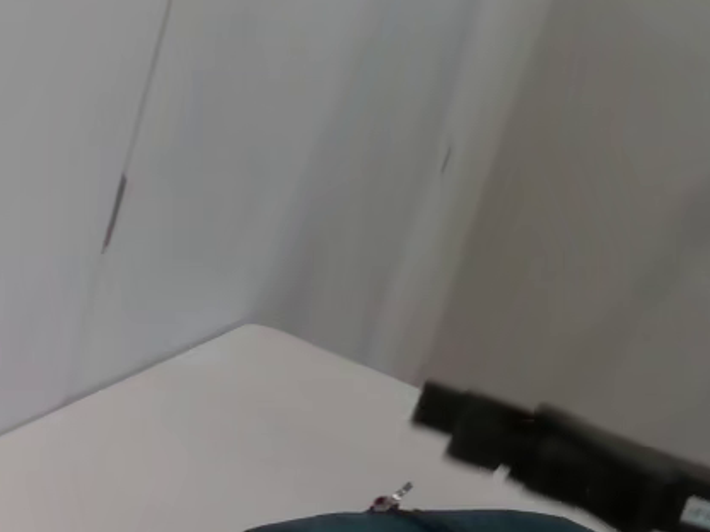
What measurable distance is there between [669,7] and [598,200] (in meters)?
0.296

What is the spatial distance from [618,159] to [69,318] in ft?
3.600

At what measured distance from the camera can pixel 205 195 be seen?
68.2cm

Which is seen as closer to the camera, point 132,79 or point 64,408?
point 132,79

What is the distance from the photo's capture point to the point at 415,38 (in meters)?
0.952

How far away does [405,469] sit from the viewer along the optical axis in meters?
0.701

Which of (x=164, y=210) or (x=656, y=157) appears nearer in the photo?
(x=164, y=210)

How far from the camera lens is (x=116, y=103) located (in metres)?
0.542

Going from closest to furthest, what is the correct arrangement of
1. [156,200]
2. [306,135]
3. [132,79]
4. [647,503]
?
[647,503] < [132,79] < [156,200] < [306,135]

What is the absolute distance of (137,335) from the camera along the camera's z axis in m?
0.676

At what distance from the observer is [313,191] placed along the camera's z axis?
2.833ft

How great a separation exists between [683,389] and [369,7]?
954 millimetres

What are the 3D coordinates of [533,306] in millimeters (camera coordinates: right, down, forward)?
(276, 62, 1597)

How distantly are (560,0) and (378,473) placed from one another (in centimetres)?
102.8

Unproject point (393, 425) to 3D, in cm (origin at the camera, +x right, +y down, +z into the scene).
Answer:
(2.8, 11.8, 77.0)

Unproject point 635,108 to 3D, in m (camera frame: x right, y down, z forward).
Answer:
(0.411, -0.232, 1.501)

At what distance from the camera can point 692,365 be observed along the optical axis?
5.027ft

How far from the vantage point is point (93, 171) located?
54.8 centimetres

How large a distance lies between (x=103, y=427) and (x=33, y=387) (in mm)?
55

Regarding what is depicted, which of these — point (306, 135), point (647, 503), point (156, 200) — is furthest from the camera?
point (306, 135)

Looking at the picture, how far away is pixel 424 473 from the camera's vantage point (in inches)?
27.77

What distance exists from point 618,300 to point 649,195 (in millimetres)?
166
